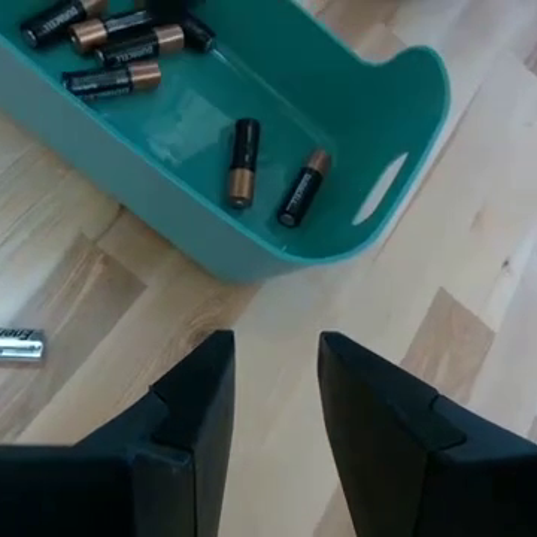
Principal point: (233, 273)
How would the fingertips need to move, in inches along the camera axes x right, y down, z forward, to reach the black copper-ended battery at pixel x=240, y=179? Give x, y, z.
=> (-0.3, -2.6, 5.3)
